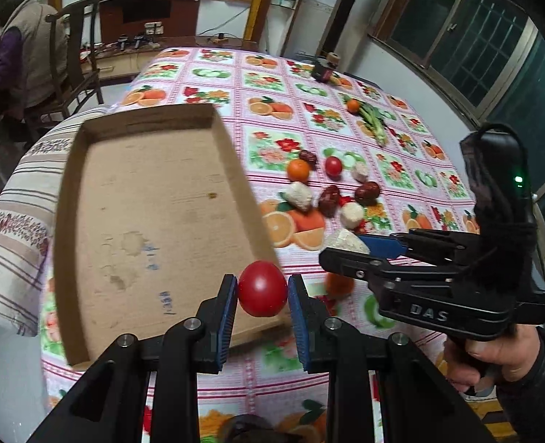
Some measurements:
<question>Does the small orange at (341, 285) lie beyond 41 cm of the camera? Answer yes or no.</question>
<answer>no</answer>
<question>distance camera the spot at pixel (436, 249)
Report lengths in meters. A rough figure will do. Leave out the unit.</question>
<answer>0.15</answer>
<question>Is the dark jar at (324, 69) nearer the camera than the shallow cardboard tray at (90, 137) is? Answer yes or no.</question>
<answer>no</answer>
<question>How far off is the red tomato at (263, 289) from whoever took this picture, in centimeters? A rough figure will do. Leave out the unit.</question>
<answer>12</answer>
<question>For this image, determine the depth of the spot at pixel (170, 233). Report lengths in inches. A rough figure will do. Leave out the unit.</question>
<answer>9</answer>
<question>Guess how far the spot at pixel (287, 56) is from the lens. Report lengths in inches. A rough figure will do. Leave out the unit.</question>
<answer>77</answer>
